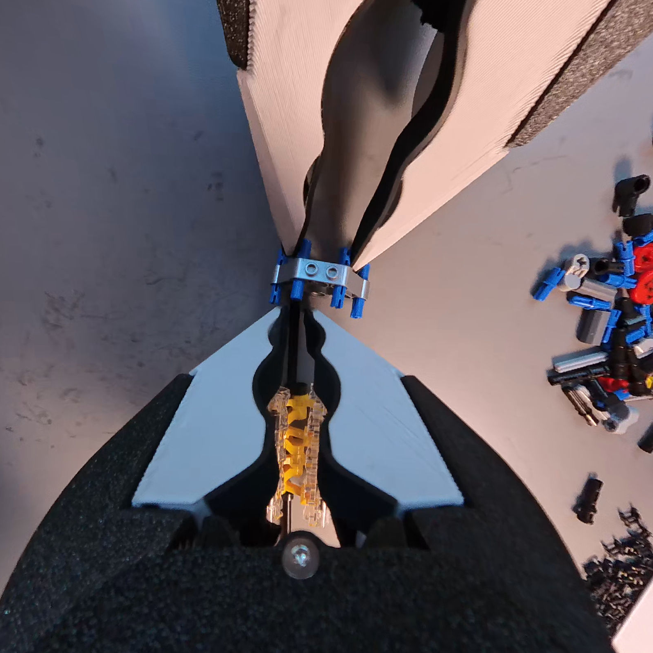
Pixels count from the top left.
Question: Now determine: the point at (569, 13) or the point at (201, 275), which is farther from the camera?
Answer: The point at (201, 275)

Question: Need depth of the point at (67, 234) from the camera.
Answer: 141mm

Question: Let me know the depth of the point at (458, 210).
Answer: 155mm

Question: Need the closer of the point at (336, 38) and the point at (448, 234) to the camera.
Answer: The point at (336, 38)

Question: Tell me how far it is between the point at (201, 275) and the point at (569, 13).
Answer: 136mm

Question: Determine whether the point at (641, 599) is located at a distance greater than 400mm from the camera.
Answer: No

